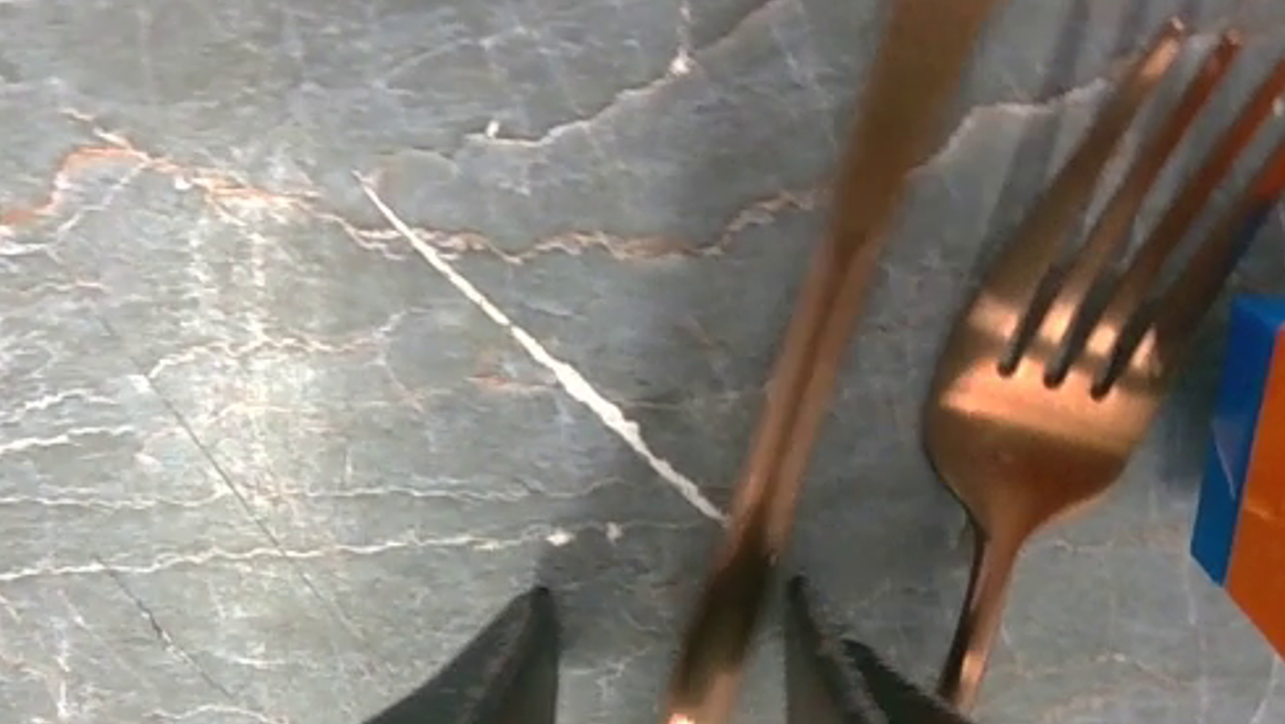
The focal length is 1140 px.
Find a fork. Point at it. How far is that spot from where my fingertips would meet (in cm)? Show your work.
Where the fingertips would meet: pixel (669, 614), depth ≈ 15.0 cm
Fork: pixel (1068, 337), depth ≈ 13.6 cm
Forward = object depth - fingertip depth = 13.6 - 15.0 = -1.4 cm
Right of the fingertips ≈ 4.8 cm
Down from the fingertips ≈ -3.5 cm
Total distance = sqrt(forward^2 + right^2 + down^2) = sqrt((-1.4)^2 + 4.8^2 + (-3.5)^2) = 6.1 cm
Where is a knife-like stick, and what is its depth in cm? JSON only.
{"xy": [937, 11], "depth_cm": 12.3}
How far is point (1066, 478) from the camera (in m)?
0.14
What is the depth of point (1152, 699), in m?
0.16
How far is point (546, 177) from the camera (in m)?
0.13
